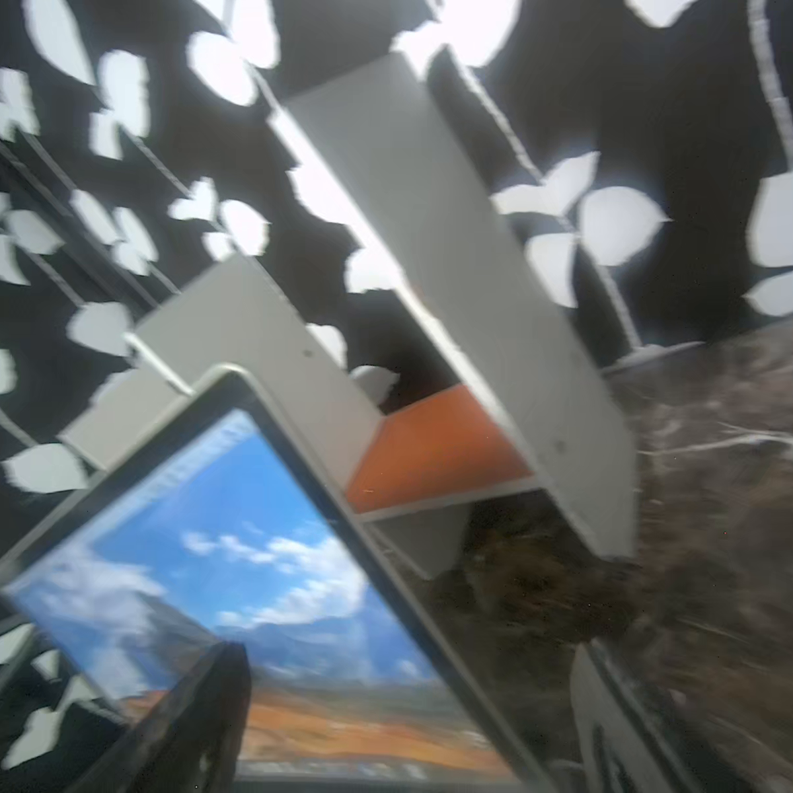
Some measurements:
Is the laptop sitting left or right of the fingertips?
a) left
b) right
a) left
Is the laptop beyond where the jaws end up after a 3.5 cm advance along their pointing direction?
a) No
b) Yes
b) Yes
